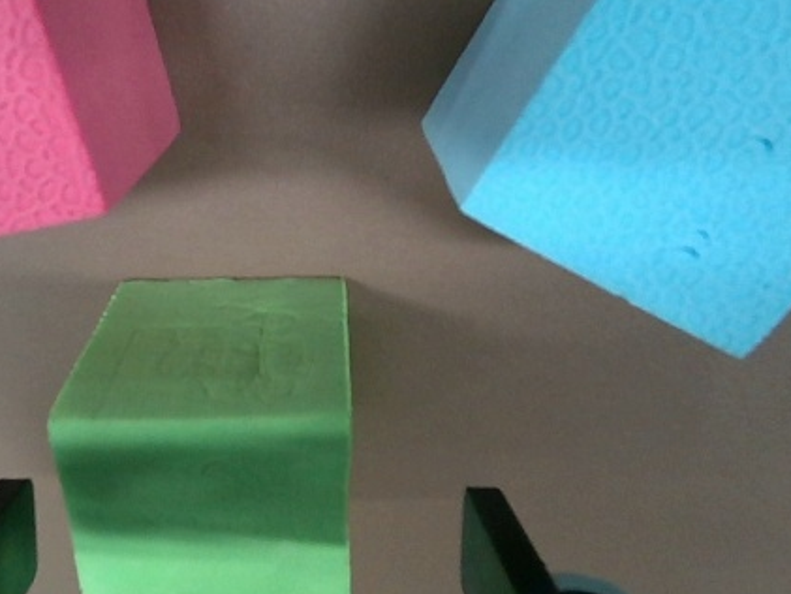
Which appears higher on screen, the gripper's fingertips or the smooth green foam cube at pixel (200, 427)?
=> the smooth green foam cube at pixel (200, 427)
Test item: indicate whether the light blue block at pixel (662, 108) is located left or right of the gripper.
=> right
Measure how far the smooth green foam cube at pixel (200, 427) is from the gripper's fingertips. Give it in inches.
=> 1.6 in
